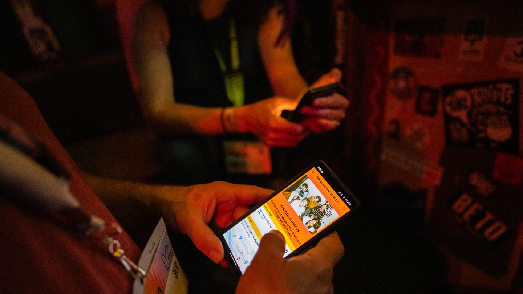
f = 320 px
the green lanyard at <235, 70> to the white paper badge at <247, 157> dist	22.7 cm
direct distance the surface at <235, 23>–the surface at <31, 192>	62.2 cm
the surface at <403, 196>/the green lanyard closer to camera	the green lanyard
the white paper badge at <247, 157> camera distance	73.4 cm
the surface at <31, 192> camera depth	29.5 cm
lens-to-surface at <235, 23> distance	78.9 cm
